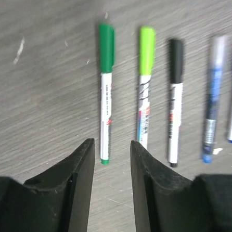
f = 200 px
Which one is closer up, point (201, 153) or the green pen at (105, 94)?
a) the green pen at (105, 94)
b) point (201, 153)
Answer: a) the green pen at (105, 94)
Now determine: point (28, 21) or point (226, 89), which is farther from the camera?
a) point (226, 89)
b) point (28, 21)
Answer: a) point (226, 89)
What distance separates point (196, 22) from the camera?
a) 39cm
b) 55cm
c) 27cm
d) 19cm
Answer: d) 19cm
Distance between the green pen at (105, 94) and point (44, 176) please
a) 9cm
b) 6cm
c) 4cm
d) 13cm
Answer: d) 13cm
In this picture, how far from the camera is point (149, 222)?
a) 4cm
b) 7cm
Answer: b) 7cm
